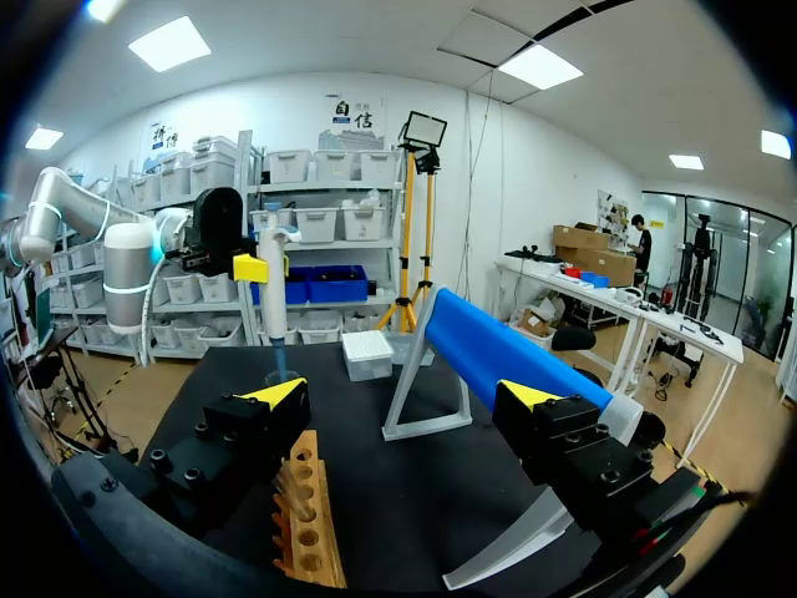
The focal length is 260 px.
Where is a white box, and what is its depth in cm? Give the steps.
Position in the image: (366, 349)
Edges: (345, 358), (392, 351)
Apparent size = √((392 - 345)² + (358 - 351)²) = 48 px
Physical size ≈ 10.6 cm
Distance = focal length × physical size / apparent size = 260 × 10.6 / 48 = 57.4 cm
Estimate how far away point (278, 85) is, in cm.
168.2
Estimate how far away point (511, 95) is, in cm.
213.5
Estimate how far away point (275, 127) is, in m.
1.816
